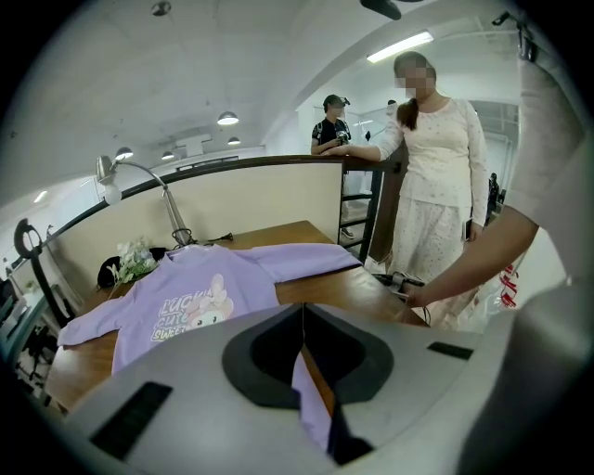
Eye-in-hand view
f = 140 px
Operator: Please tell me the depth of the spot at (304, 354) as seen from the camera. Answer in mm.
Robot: 177 millimeters
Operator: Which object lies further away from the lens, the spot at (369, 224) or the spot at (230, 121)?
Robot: the spot at (230, 121)
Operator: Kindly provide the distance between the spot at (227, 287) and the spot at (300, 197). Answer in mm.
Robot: 445 millimeters
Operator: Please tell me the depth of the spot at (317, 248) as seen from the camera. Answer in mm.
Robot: 396 millimeters
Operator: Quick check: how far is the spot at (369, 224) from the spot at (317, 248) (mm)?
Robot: 758 millimeters
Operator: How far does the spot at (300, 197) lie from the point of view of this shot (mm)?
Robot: 588 millimeters
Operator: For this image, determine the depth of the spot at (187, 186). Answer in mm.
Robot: 404 millimeters
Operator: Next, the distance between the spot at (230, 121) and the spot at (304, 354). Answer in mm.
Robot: 4311 millimeters
